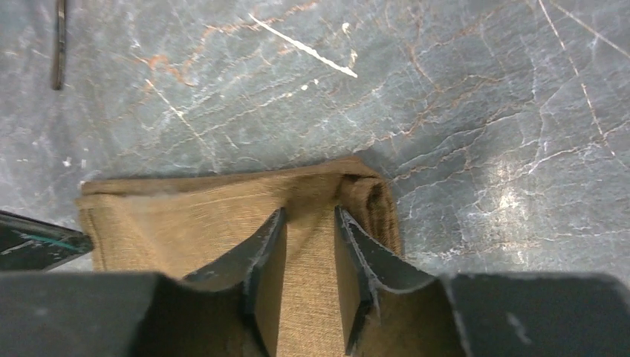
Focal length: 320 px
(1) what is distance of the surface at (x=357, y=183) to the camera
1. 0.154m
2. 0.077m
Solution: 1
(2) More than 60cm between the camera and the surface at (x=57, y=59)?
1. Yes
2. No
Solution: 2
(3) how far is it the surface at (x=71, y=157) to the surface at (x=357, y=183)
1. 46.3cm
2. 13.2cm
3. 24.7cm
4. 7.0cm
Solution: 3
